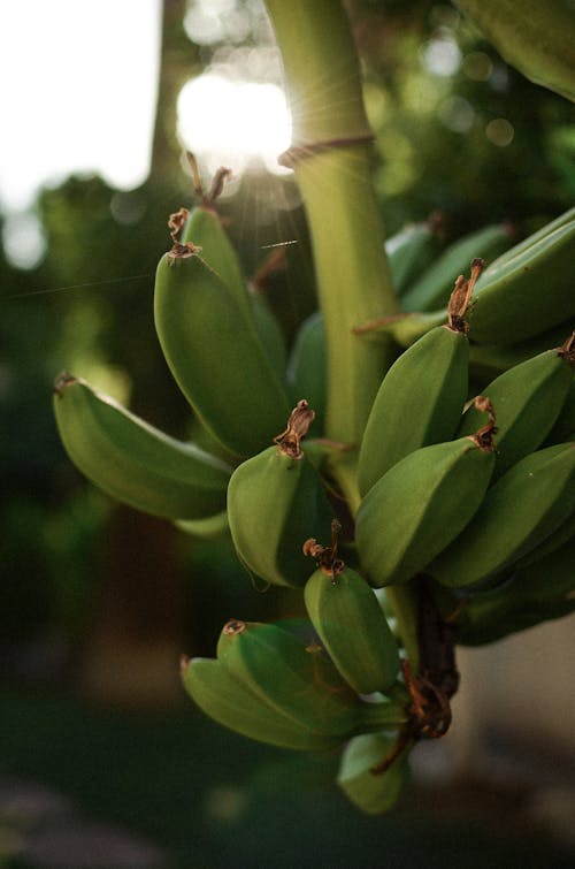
How long is the brown dried tip at pixel (462, 297) in actual size? A rough figure will do.
3 cm.

Depth reading at the brown dried tip at pixel (462, 297)?
A) 60 cm B) 94 cm C) 228 cm D) 147 cm
A)

Ignore everything else; how wide is the green banana at pixel (418, 396)?
A) 6 cm B) 3 cm
B)

From the camera, how far is the banana bunch at pixel (283, 688)?
A) 15 cm B) 31 cm C) 63 cm
C)

How far would I have to move to get from the green banana at pixel (418, 396) to the brown dried tip at pixel (462, 297) in a straight line?
A) 3 cm B) 4 cm
B)

